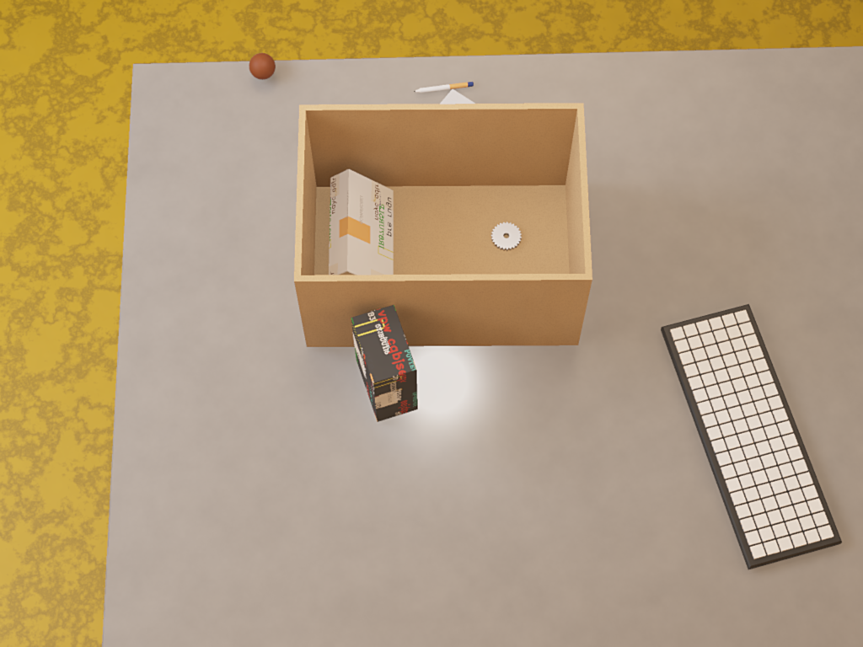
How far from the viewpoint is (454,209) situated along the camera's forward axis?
234.5 cm

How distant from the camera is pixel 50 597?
9.334 feet

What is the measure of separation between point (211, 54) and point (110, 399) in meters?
0.76

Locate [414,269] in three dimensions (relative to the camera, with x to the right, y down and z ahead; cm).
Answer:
(-2.5, -7.8, 230.7)

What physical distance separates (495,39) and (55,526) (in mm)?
1302

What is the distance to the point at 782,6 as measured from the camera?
3.33 meters

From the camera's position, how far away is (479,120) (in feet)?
7.18

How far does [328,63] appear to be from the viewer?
2446mm

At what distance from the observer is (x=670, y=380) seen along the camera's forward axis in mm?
2243

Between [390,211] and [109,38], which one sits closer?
[390,211]

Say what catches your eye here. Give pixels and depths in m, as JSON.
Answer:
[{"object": "ball", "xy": [262, 66], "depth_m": 2.401}, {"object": "box", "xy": [385, 363], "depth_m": 2.092}]

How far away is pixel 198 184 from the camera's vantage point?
2.37 metres

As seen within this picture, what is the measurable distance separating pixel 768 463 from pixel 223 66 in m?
1.00

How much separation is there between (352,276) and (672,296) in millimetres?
498

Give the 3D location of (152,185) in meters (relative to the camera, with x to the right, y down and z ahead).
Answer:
(-0.407, -0.201, 2.364)

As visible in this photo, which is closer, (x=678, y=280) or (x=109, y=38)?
(x=678, y=280)

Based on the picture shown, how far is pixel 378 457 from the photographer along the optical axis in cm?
219.9
